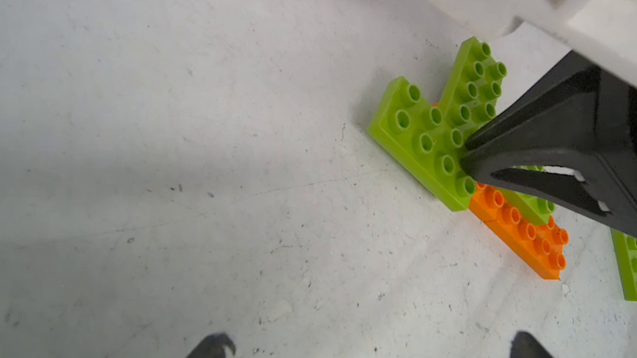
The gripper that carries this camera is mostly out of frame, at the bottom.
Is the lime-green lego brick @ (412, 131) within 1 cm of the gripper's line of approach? Nope.
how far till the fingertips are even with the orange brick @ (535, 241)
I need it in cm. About 11.4 cm along the axis.
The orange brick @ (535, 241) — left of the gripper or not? Nope.
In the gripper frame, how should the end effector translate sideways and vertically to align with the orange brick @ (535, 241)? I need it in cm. You'd move 11.1 cm to the right and 7.2 cm down.
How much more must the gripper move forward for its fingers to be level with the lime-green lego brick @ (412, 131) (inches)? Looks like 3.9 in.
